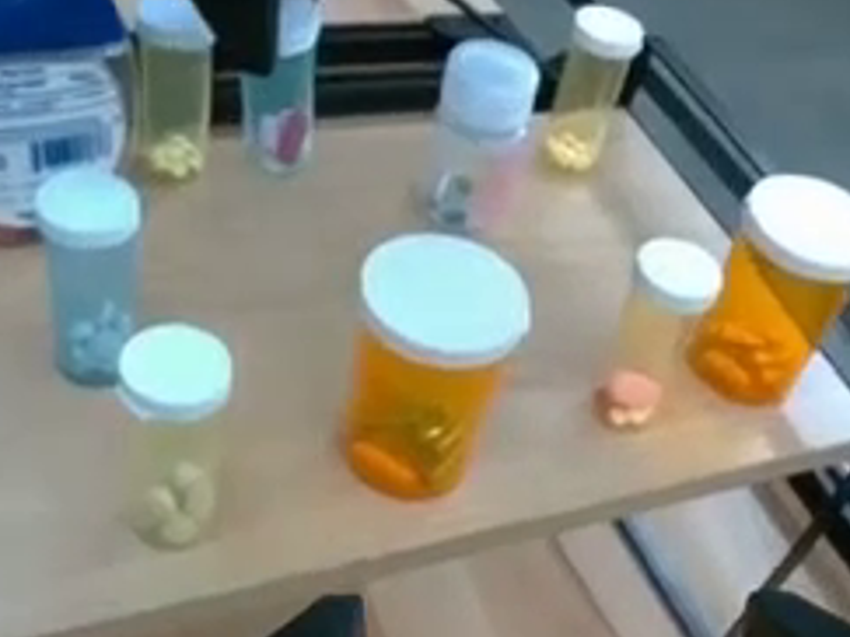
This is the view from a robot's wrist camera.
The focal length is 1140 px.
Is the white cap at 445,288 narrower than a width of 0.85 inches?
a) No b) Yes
a) No

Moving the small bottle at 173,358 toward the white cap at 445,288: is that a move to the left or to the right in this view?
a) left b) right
b) right

